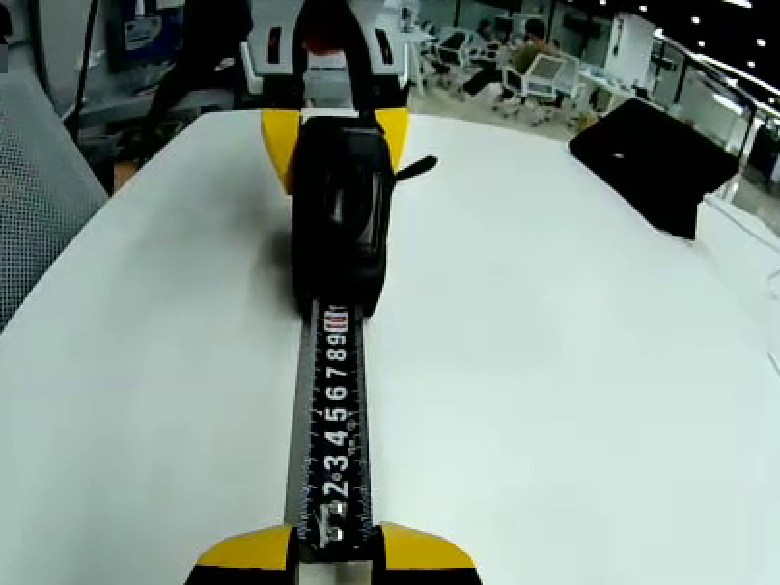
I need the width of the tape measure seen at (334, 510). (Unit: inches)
0.8 in
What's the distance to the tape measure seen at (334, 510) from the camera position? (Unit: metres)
0.121 m
